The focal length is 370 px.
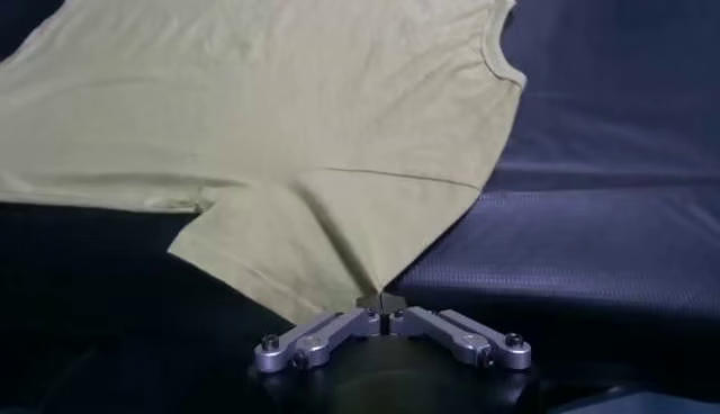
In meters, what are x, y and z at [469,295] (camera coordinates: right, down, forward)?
(0.073, 0.055, 0.251)

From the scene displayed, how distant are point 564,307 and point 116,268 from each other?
330mm

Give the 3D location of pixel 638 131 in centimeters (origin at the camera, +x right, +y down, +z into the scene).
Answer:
(23.4, -7.0, 31.0)

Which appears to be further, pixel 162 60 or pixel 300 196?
pixel 162 60

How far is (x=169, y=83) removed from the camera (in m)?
0.400

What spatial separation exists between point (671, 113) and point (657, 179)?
0.260ft

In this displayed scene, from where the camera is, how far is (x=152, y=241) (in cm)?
29.8

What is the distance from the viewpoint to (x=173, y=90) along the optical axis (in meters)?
0.393

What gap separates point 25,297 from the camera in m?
0.291

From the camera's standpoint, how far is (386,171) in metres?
0.310

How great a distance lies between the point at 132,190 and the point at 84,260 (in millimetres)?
67

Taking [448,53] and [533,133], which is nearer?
[533,133]

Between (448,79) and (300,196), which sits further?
(448,79)

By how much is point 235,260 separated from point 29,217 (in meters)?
0.211

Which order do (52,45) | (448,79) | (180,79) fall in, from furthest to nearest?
1. (52,45)
2. (180,79)
3. (448,79)

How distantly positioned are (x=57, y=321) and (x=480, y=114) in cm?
38.7

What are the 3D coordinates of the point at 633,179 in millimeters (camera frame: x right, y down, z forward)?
(211, -27, 285)

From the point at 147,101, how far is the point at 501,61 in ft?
1.201

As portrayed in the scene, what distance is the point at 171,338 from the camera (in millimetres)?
272

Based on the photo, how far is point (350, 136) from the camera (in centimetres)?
33.3

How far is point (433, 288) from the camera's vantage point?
255 mm

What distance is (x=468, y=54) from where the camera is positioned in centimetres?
37.3

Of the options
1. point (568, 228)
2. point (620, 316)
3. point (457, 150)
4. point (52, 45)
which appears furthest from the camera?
point (52, 45)
